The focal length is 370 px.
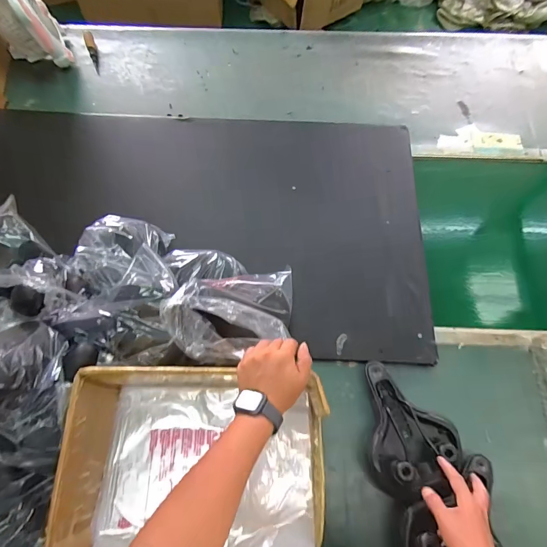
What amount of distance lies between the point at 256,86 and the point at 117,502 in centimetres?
114.6

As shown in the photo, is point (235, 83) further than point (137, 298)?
Yes

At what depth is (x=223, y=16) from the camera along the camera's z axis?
86.74 inches

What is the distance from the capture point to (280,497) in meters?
0.70

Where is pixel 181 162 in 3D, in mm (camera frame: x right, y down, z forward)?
(-249, -299, 1001)

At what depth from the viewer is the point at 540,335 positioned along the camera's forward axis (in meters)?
0.84

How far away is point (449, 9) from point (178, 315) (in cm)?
257.0

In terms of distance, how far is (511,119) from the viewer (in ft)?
3.54

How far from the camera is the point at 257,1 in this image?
88.75 inches

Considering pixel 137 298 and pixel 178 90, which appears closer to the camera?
pixel 137 298

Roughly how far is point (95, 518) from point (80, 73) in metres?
1.20

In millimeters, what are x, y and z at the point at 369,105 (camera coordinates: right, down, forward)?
(304, -531, 1166)

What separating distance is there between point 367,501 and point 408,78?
1.17 m

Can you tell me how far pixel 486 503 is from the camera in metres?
0.60

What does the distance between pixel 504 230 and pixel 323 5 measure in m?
1.63

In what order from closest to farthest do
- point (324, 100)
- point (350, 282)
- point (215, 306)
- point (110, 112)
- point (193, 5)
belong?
1. point (215, 306)
2. point (350, 282)
3. point (110, 112)
4. point (324, 100)
5. point (193, 5)

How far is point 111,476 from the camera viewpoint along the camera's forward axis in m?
0.69

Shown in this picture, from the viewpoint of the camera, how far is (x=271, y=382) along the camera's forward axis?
1.848 ft

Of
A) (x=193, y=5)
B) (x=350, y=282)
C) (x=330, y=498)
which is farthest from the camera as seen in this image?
(x=193, y=5)

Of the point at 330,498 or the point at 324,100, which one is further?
the point at 324,100

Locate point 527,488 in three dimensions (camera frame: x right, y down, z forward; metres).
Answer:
(0.503, 0.426, 0.730)

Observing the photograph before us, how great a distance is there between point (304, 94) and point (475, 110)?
1.693 ft

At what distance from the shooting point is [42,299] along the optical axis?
25.79 inches
